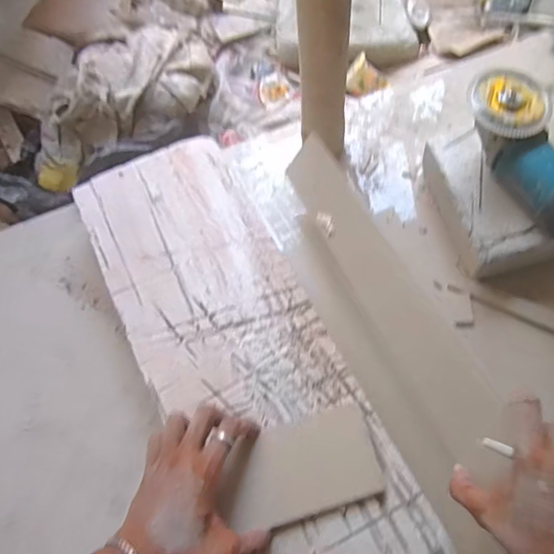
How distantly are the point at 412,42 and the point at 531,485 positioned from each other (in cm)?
72.4

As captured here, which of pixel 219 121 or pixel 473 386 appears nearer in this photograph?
pixel 473 386

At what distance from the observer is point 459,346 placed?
483 millimetres

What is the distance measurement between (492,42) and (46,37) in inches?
28.17

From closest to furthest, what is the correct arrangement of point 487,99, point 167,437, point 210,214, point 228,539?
1. point 228,539
2. point 167,437
3. point 487,99
4. point 210,214

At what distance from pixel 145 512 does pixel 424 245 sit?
446mm

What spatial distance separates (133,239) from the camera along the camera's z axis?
634mm

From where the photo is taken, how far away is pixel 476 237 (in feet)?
1.848

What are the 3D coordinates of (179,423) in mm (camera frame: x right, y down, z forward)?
(-89, 138, 482)

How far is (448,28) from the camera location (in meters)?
0.810

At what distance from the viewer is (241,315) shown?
1.876 feet

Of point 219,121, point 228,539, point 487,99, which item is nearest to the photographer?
point 228,539

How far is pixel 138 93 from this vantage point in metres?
0.748

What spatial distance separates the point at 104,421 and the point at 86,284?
190 mm

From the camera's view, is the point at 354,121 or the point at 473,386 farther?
the point at 354,121

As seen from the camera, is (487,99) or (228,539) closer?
(228,539)

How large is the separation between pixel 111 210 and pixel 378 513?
1.577ft

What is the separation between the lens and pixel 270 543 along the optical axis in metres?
0.472

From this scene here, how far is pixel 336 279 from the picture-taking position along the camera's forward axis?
582 mm

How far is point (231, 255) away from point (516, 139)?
0.362 m

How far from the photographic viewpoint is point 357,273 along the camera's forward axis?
569mm

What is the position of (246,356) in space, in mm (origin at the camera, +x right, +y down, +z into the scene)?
(-30, 87, 552)

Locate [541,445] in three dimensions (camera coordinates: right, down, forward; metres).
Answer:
(0.203, 0.129, 0.350)
